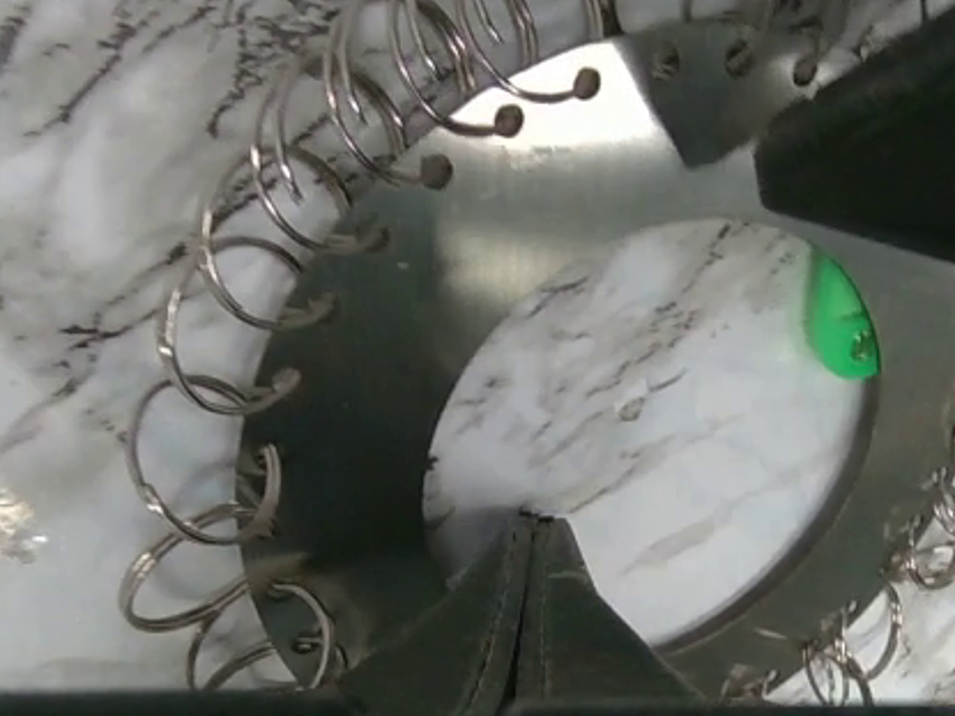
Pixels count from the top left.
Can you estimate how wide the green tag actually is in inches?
Around 0.4 inches across.
